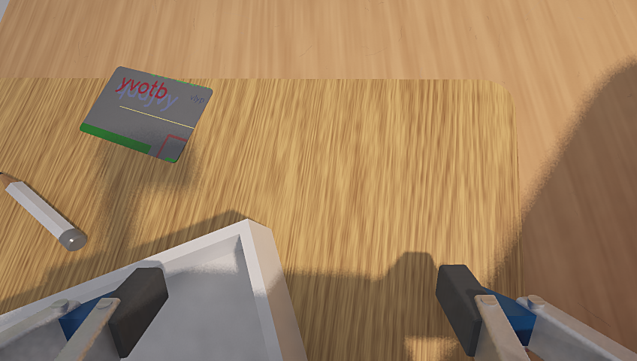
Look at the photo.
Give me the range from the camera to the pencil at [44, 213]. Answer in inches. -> The depth is 6.8 in.
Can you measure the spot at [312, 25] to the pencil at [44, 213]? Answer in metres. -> About 0.200 m apart.
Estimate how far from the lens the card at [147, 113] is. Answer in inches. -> Its depth is about 7.6 in.
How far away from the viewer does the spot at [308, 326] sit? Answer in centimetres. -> Somewhere near 13.4 cm.
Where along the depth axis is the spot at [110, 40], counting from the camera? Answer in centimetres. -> The camera is 22.7 cm from the spot at [110, 40].
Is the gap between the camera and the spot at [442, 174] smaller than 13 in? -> Yes
